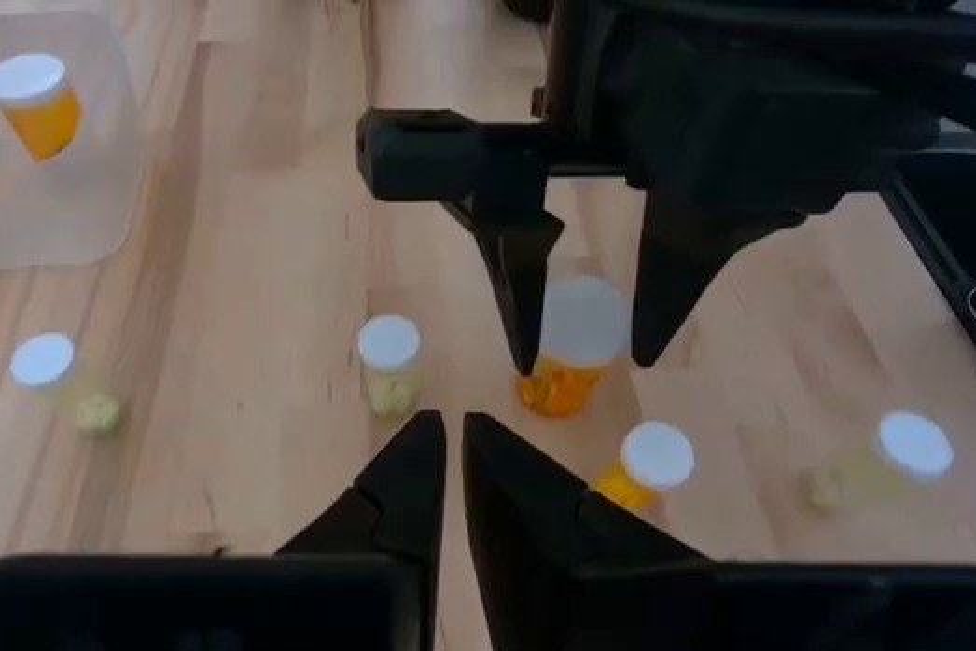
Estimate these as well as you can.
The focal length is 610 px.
Prompt: how do i move the hand so it points straight at the round white cap at pixel x=657, y=450, left/right and up/down
I need it in inches.
Response: right by 3, then down by 3

Prompt: fingertips to the round white cap at pixel x=657, y=450, forward component along the gripper's pointing direction only (inches)? Leave out the unit.
Response: 4

